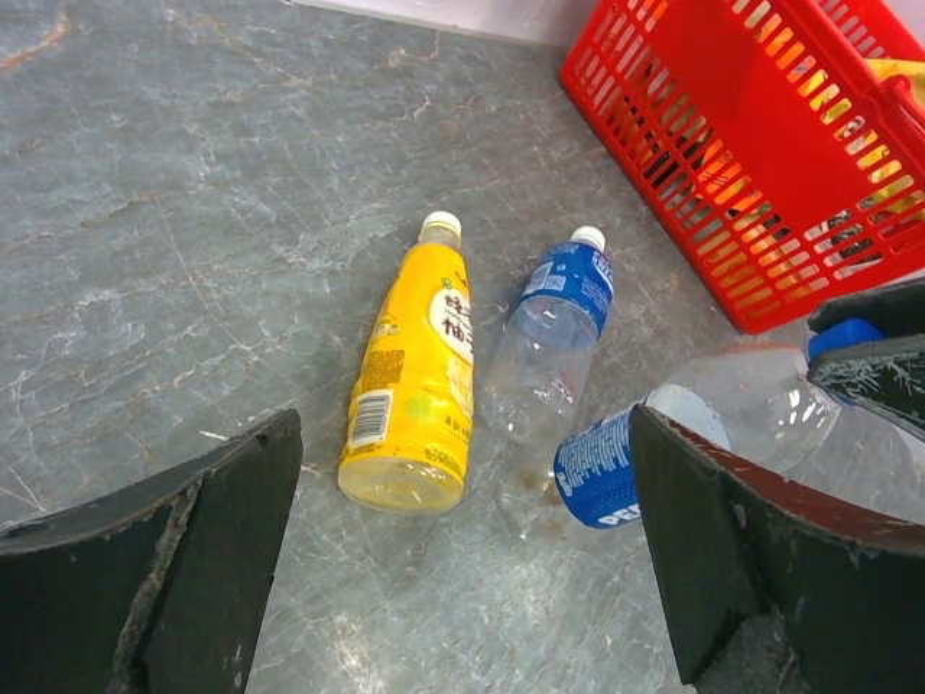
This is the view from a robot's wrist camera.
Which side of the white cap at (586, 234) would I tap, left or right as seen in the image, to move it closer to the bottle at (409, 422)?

right

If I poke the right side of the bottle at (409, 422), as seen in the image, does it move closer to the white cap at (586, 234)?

no

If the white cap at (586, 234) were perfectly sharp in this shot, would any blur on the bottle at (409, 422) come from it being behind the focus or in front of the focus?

in front of the focus

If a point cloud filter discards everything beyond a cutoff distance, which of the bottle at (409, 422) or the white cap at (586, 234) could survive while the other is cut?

the bottle

